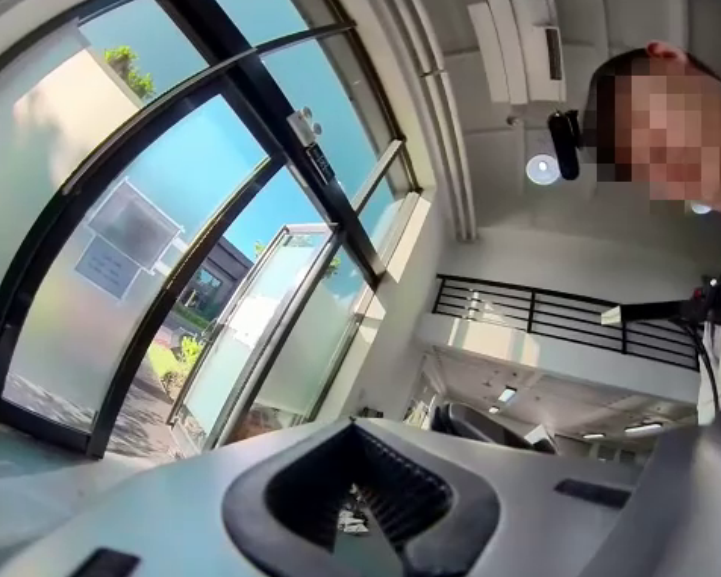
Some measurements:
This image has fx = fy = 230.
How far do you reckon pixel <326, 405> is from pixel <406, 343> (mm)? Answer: 1513
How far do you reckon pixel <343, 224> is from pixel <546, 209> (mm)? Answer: 4366
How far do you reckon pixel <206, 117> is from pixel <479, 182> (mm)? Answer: 4636
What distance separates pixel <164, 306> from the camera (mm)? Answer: 1044
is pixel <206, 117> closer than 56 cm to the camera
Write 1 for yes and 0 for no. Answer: 0
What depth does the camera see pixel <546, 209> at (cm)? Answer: 387.3
